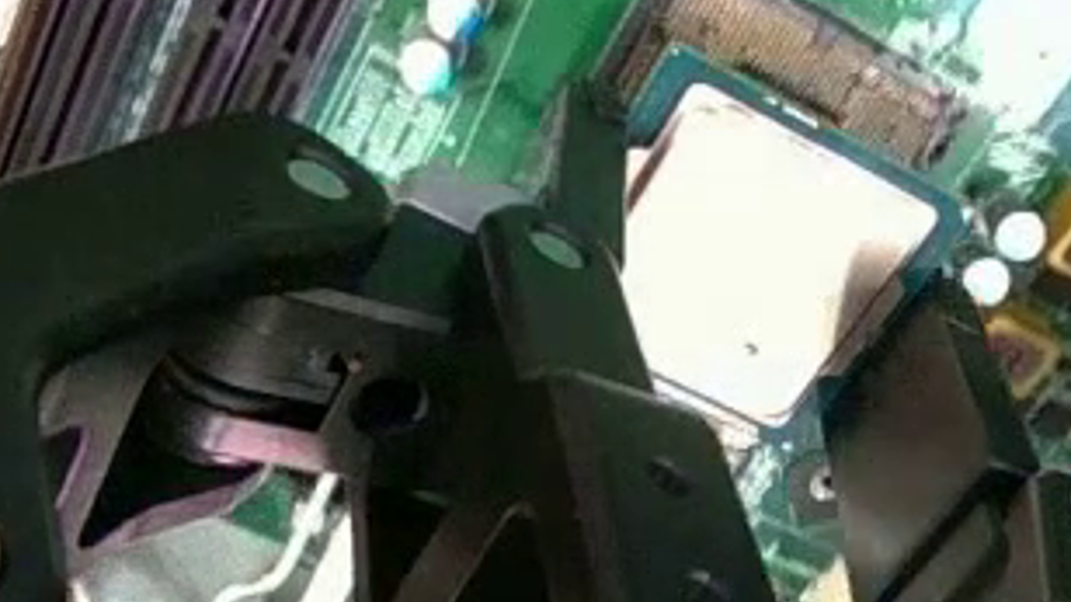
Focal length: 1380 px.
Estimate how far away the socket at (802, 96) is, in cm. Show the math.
Real size ≈ 4.1 cm
Endpoints: (630, 1), (922, 163)
Apparent size = √((922 - 630)² + (163 - 1)²) = 334 px
Distance from the camera = focal length × real size / apparent size = 1380 × 4.1 / 334 = 16.9 cm
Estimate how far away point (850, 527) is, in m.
0.145
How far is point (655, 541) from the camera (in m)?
0.082
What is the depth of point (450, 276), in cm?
11.5
